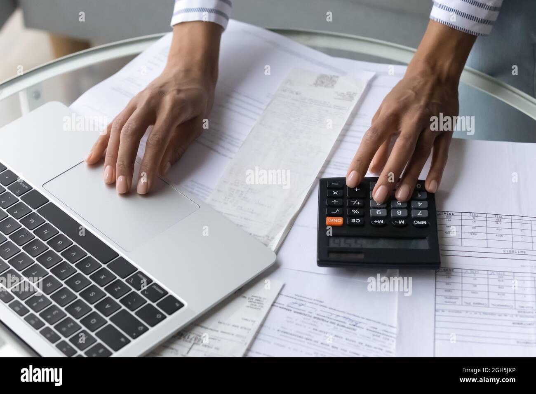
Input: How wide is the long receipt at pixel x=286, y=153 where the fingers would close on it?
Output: Best guess: 9.0 cm.
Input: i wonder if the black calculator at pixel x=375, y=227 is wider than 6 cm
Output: yes
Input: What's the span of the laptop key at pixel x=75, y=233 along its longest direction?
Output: It's about 10.7 cm long.
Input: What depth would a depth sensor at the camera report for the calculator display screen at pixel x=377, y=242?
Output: 78.2 cm, roughly.
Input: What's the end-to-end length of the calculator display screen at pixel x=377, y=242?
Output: I'd put the calculator display screen at pixel x=377, y=242 at 9.9 cm.
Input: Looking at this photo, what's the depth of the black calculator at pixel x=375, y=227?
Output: Its depth is about 79.2 cm.
